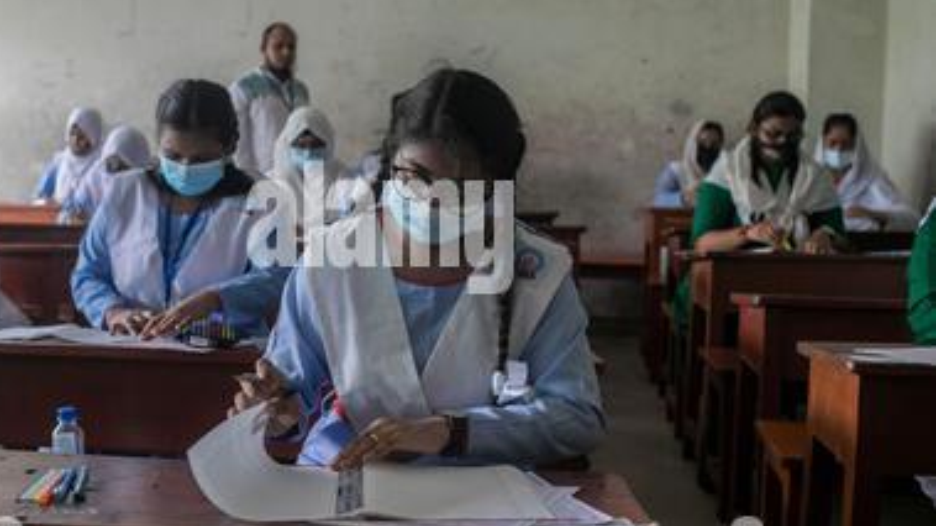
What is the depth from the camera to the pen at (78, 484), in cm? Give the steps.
Opposite edges: (84, 465), (76, 503)
Physical size parallel to the image plane ≈ 4.8 cm
Apparent size = √((84 - 76)² + (503 - 465)²) = 39 px
Focal length ≈ 980 px
Distance = focal length × physical size / apparent size = 980 × 4.8 / 39 = 120.6 cm
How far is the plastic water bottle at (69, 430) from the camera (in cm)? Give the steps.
Opposite edges: (67, 405), (67, 454)
Physical size parallel to the image plane ≈ 8.5 cm
Apparent size = 454 - 405 = 49 px
Distance = focal length × physical size / apparent size = 980 × 8.5 / 49 = 170.0 cm
